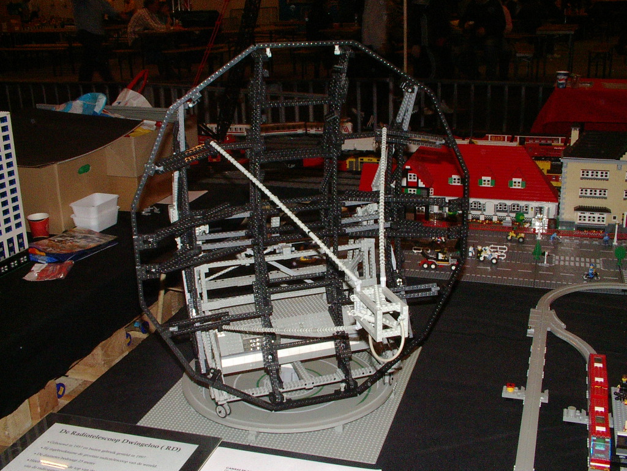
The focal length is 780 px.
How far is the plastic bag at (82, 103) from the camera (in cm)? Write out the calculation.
Opposite edges: (59, 105), (105, 105)
Physical size ≈ 20.7 cm
Size in pixels = 105 - 59 = 46 px
Distance from the camera = focal length · physical size / size in pixels = 780 · 20.7 / 46 = 351.0 cm
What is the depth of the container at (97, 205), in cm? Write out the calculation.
Opposite edges: (73, 213), (118, 195)
Physical size ≈ 17.3 cm
Size in pixels = √((118 - 73)² + (213 - 195)²) = 48 px
Distance from the camera = focal length · physical size / size in pixels = 780 · 17.3 / 48 = 281.1 cm
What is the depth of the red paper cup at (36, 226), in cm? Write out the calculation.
Opposite edges: (38, 212), (38, 237)
Physical size ≈ 8.7 cm
Size in pixels = 237 - 212 = 25 px
Distance from the camera = focal length · physical size / size in pixels = 780 · 8.7 / 25 = 271.4 cm
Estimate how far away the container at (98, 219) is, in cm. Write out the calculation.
Opposite edges: (74, 224), (117, 216)
Physical size ≈ 15.8 cm
Size in pixels = √((117 - 74)² + (224 - 216)²) = 44 px
Distance from the camera = focal length · physical size / size in pixels = 780 · 15.8 / 44 = 280.1 cm
